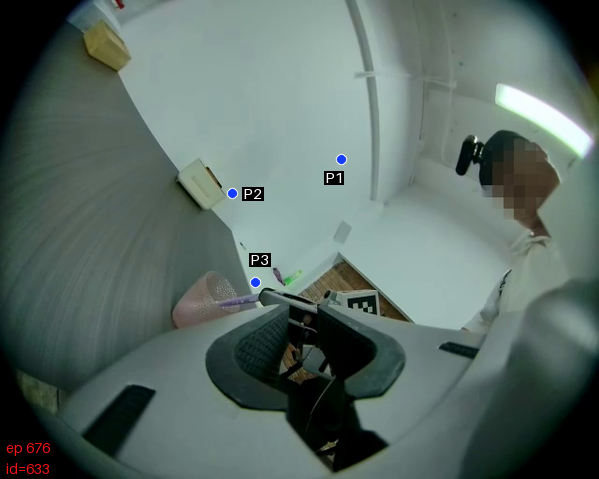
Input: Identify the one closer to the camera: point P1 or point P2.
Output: point P2
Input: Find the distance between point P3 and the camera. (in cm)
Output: 65.0 cm
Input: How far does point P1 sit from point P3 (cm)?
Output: 96.8 cm
